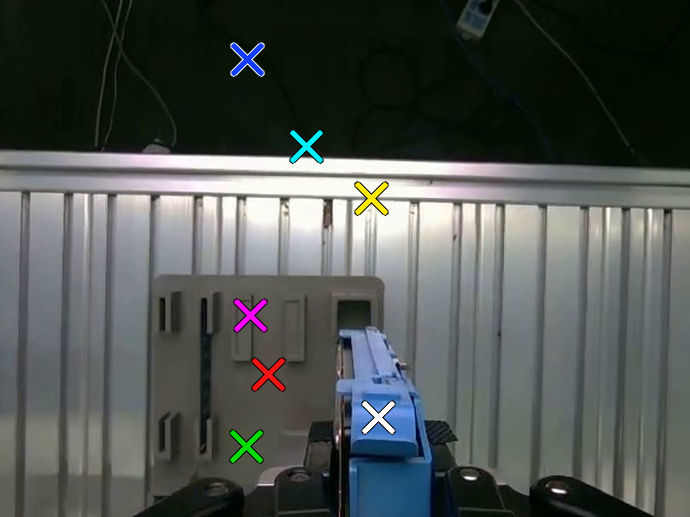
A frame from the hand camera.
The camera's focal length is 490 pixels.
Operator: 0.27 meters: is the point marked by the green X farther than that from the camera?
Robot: Yes.
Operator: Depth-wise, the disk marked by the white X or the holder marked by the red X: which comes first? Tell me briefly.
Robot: That's the disk.
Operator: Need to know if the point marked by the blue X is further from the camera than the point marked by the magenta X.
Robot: Yes.
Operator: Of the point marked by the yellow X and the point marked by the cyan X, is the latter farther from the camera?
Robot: Yes.
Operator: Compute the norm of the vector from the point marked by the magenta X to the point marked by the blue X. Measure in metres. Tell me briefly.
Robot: Estimated: 1.031 meters.
